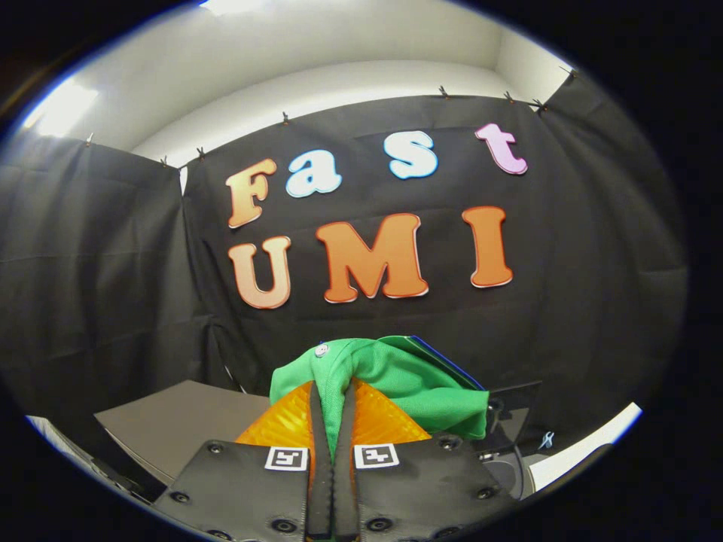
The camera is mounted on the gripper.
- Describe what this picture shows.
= A fisheye view shows a gripper holding a piece of fabric in front of a dark curtain decorated with large letters.
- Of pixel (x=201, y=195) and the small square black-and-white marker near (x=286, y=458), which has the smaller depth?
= small square black-and-white marker near (x=286, y=458)
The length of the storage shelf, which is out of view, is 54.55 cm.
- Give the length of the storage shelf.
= 54.55 cm.
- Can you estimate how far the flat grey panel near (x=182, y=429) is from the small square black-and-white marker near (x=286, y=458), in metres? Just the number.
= 0.433
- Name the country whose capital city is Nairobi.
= Nairobi is the capital of Kenya.
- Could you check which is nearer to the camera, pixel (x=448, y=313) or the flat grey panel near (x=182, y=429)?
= flat grey panel near (x=182, y=429)
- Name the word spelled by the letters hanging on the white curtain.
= The curtain is actually black, and the letters on it spell "Fast UMI".
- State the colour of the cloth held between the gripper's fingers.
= Bright green.
